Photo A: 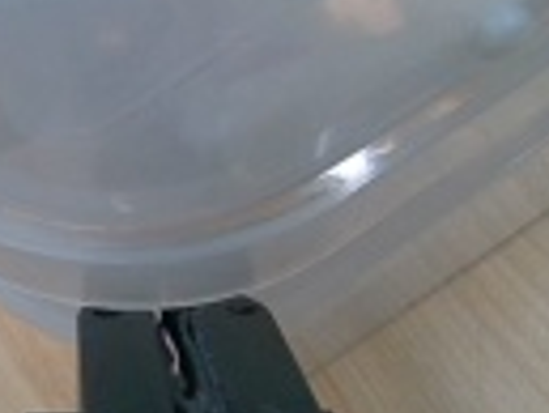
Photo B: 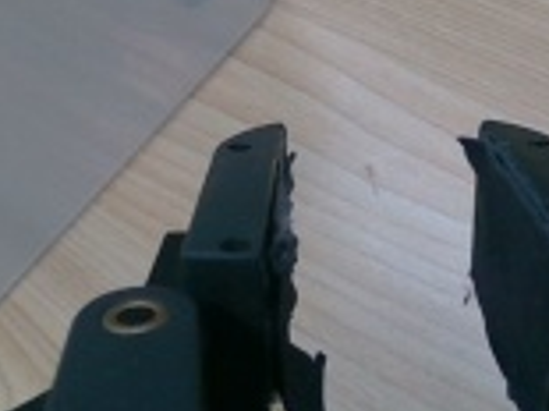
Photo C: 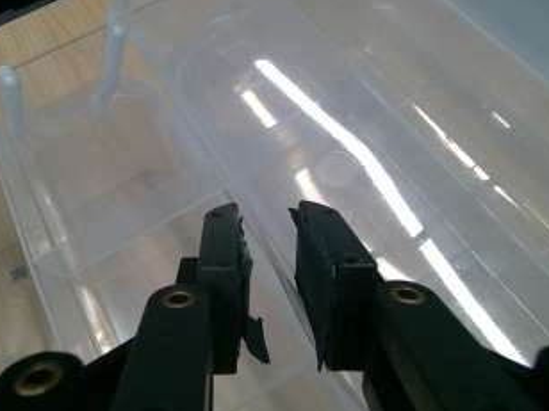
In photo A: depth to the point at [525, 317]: 21 centimetres
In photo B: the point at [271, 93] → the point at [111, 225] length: 6 centimetres
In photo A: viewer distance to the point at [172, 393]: 9 centimetres
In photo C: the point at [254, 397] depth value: 25 centimetres
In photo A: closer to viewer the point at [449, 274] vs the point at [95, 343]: the point at [95, 343]
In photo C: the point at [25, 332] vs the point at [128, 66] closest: the point at [25, 332]
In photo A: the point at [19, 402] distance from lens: 20 centimetres
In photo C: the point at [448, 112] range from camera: 34 centimetres
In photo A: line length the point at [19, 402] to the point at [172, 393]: 13 centimetres
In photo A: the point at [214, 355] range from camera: 9 centimetres
